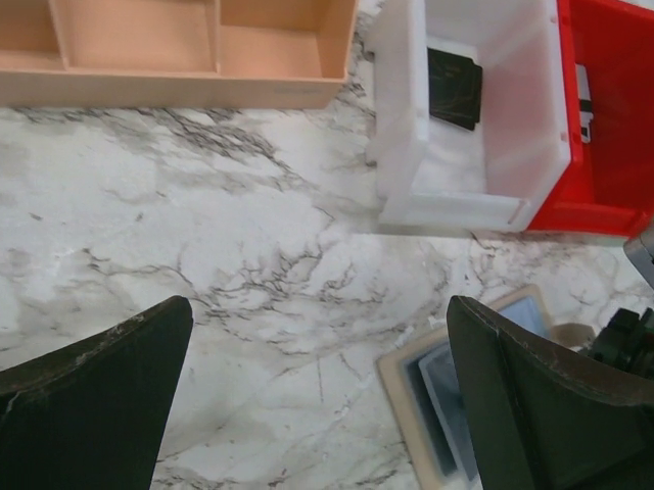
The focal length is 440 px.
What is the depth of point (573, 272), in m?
0.390
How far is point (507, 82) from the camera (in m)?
0.351
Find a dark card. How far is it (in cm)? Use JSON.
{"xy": [454, 71], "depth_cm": 36.4}
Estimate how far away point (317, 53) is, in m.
0.329
